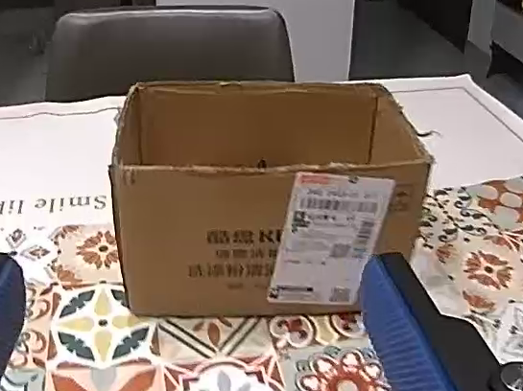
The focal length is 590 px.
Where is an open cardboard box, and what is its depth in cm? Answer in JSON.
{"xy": [267, 195], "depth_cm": 40.9}
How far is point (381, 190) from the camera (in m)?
0.406
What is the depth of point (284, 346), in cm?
44.2
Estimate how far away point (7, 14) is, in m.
3.475
